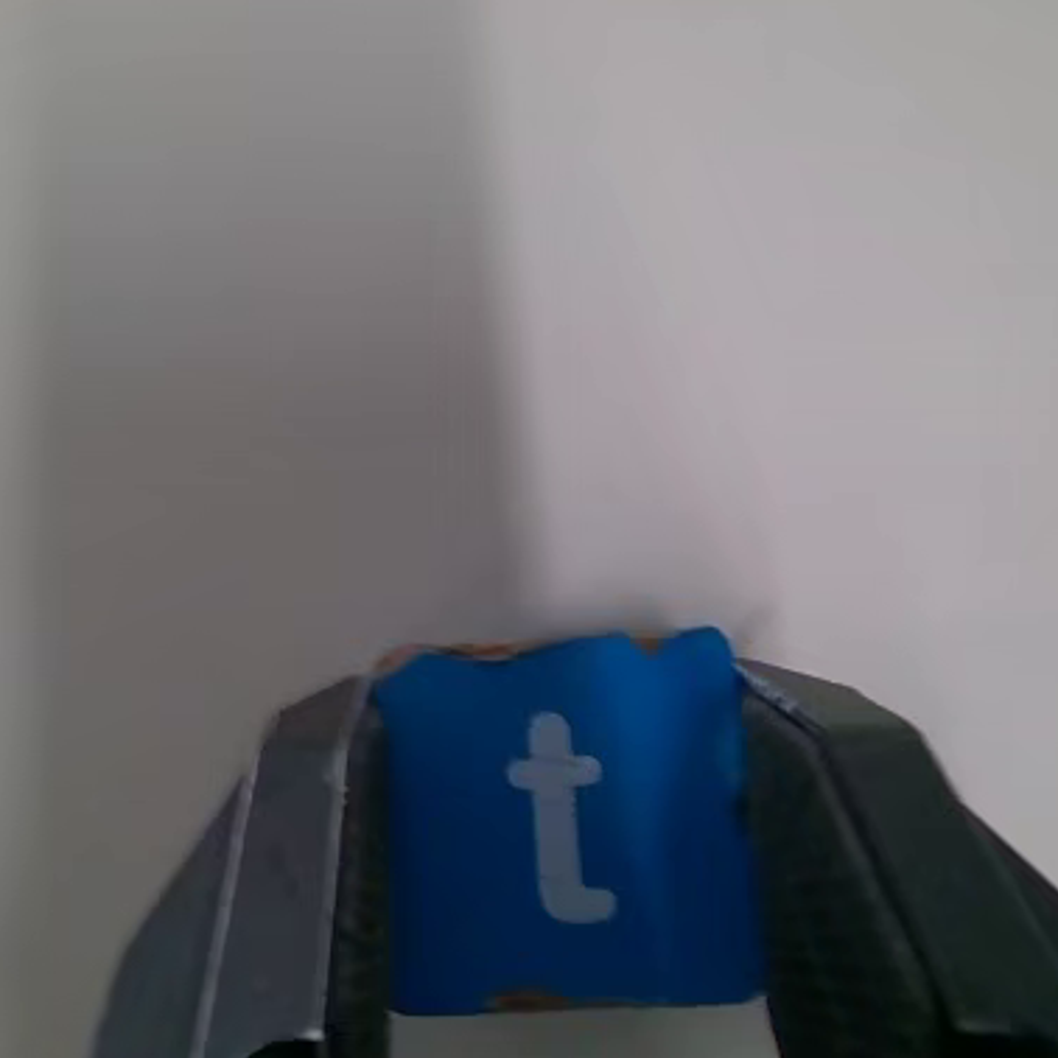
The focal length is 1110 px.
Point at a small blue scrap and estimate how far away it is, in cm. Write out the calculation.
Pixel: (569, 776)
Opposite edges: (559, 645), (578, 1003)
Size in the image = √((578 − 559)² + (1003 − 645)²) = 359 px
Physical size ≈ 2.9 cm
Distance from the camera = focal length × physical size / size in the image = 1110 × 2.9 / 359 = 9.0 cm
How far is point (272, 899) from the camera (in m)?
0.07
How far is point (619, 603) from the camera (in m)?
0.11
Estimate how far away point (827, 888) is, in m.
0.07
